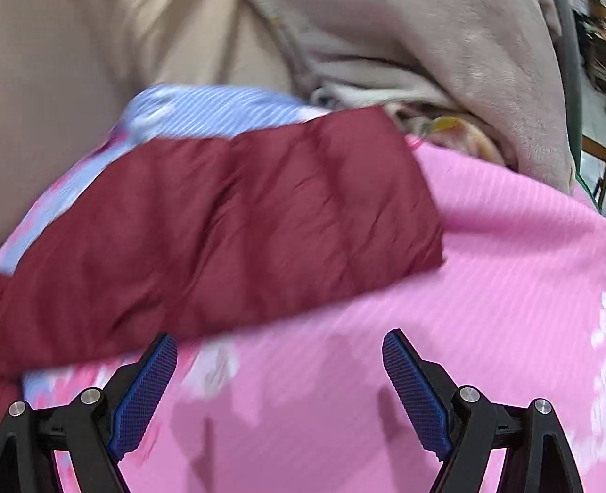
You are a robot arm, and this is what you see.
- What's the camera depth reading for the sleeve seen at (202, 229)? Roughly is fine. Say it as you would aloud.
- Seventeen centimetres.
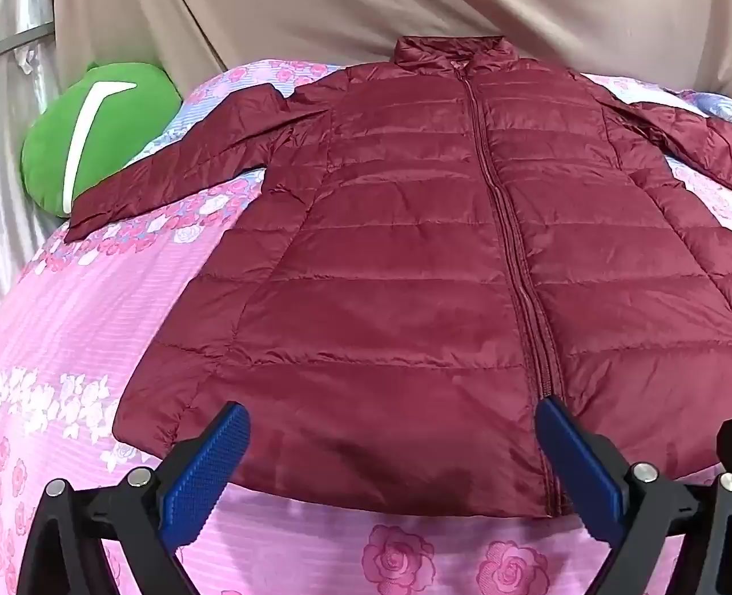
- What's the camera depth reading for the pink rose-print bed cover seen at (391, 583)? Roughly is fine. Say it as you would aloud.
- Twelve centimetres.
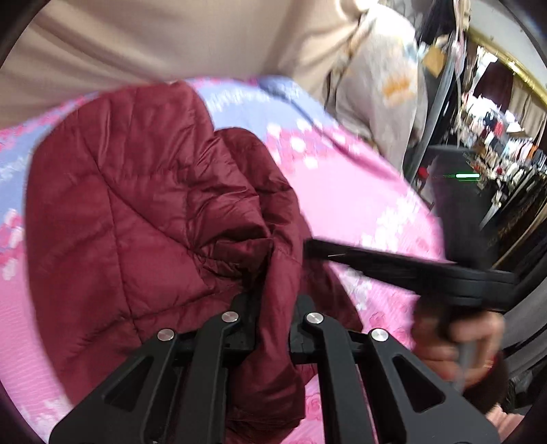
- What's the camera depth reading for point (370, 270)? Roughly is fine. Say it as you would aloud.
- Fifteen centimetres.
